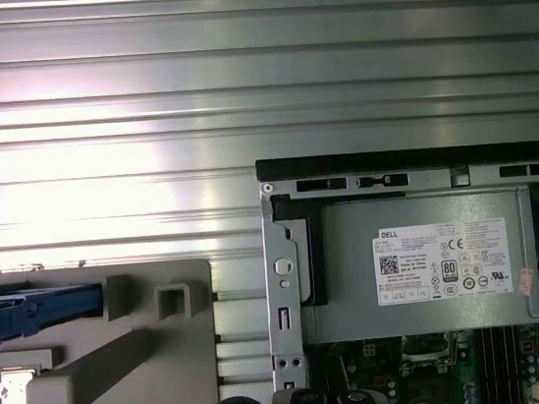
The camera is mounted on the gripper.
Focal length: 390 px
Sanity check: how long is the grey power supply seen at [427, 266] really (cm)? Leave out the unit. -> 12.1
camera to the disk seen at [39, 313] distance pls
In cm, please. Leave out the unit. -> 24.6
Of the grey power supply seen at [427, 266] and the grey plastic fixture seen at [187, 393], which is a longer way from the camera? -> grey plastic fixture
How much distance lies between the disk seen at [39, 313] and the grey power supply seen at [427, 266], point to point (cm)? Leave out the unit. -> 24.2
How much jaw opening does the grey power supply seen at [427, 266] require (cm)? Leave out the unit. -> 7.6
